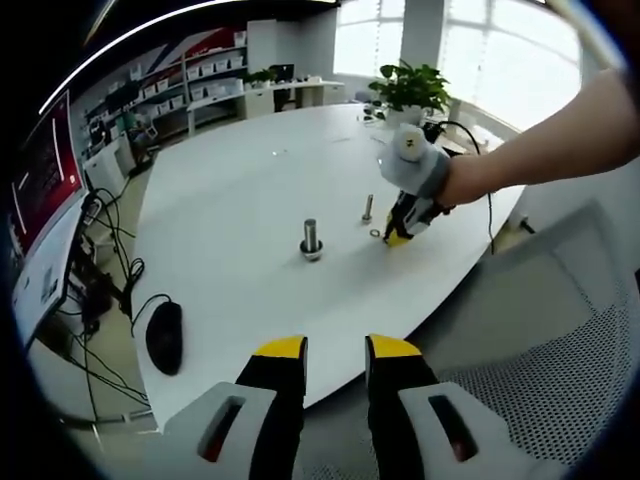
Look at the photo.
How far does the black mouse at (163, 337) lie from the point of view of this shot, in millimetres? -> Somewhere near 198 mm.
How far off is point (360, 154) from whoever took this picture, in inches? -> 23.9 in from the camera.
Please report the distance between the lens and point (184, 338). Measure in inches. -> Point (184, 338) sits about 8.9 in away.
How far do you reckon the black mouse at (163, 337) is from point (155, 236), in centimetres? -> 27.1 cm
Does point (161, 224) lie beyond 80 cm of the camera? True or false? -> False.
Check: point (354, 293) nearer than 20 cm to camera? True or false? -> False.
